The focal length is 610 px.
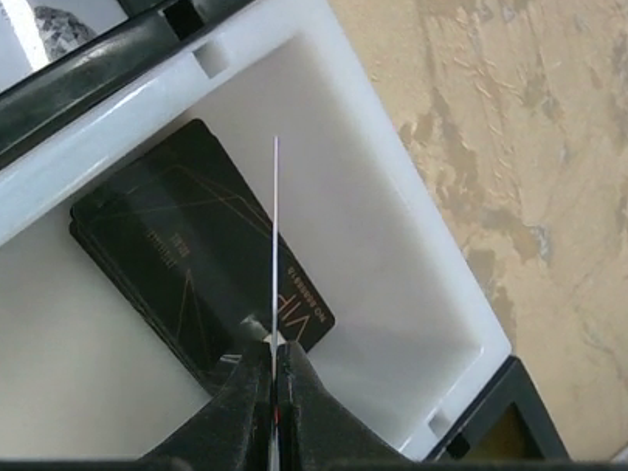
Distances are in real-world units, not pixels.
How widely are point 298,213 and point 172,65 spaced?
0.267 ft

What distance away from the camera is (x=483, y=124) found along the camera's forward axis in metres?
0.292

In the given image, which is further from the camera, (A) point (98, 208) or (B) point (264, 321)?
(B) point (264, 321)

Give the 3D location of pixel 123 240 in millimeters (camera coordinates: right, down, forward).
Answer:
(-60, 2, 188)

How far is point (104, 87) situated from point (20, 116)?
17 millimetres

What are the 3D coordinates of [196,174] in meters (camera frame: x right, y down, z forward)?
(-0.039, -0.020, 0.203)

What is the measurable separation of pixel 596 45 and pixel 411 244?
236mm

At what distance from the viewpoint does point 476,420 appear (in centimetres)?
17.3

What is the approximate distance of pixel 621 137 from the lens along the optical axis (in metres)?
0.351

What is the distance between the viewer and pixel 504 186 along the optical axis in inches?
11.78

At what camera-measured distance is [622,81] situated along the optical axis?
13.90 inches

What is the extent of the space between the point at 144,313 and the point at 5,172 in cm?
9.2

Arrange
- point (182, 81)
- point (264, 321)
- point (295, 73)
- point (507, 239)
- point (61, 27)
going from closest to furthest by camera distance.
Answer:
point (182, 81) → point (295, 73) → point (61, 27) → point (264, 321) → point (507, 239)

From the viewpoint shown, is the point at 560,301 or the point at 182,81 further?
the point at 560,301

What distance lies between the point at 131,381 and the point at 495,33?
0.747 feet

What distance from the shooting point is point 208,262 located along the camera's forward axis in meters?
0.205

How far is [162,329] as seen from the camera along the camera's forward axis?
195 mm

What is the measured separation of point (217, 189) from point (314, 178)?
0.136 feet

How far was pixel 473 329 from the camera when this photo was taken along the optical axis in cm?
17.4

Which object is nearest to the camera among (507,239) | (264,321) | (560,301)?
(264,321)

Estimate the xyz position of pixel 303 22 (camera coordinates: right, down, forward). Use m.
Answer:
(-0.003, -0.049, 0.145)

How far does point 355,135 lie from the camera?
0.512 feet

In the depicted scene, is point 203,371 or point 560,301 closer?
point 203,371
